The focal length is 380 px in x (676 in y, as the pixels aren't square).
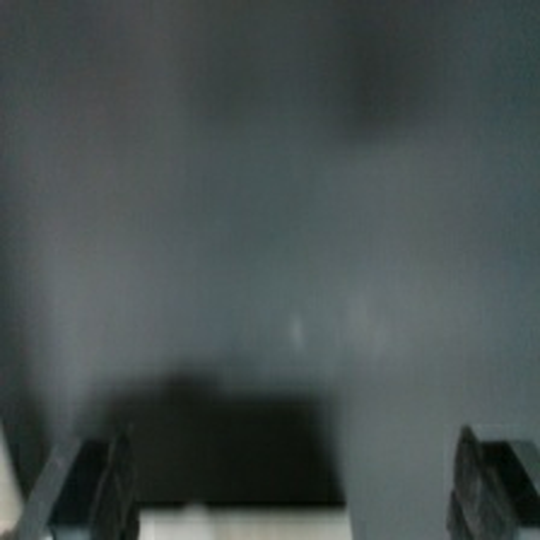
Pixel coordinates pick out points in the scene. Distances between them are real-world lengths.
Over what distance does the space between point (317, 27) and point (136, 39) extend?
0.046 metres

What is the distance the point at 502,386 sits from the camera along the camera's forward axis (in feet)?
0.447

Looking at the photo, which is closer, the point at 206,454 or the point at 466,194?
the point at 466,194

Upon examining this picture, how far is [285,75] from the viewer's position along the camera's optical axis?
0.102m

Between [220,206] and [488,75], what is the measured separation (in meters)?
0.077

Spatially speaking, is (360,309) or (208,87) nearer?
(208,87)

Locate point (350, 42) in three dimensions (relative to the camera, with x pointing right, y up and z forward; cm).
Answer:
(2.0, 3.3, 10.0)

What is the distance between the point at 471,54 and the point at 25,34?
0.379 feet

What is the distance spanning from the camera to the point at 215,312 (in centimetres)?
12.1

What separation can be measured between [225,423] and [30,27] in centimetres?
8.7

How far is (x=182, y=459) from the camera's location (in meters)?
0.138

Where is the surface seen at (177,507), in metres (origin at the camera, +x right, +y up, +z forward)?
(-0.037, -0.052, 0.145)

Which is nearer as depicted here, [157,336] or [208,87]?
[208,87]

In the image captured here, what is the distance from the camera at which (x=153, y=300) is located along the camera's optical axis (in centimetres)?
11.8

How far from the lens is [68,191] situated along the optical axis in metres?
0.107

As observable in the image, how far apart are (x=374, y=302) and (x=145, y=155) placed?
7.4 cm

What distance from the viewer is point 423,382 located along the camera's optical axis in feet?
0.439

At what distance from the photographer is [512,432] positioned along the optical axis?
143 mm

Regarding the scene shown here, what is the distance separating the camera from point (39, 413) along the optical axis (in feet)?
0.421

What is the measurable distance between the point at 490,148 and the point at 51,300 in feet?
0.434

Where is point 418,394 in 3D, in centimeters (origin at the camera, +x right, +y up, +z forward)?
(5.1, -2.6, 13.5)
